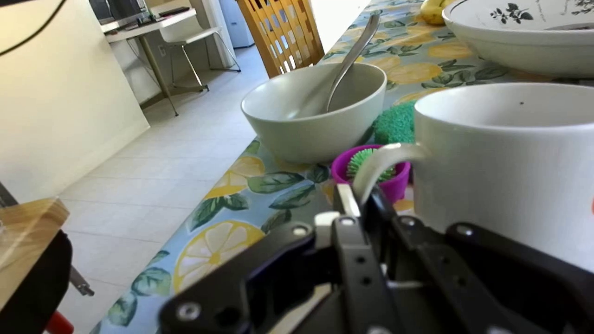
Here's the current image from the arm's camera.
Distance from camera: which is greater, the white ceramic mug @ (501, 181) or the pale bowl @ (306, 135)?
The pale bowl
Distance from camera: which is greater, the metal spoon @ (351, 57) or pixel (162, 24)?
Pixel (162, 24)
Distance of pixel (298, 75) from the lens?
Approx. 397 mm
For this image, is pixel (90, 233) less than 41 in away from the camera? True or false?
False
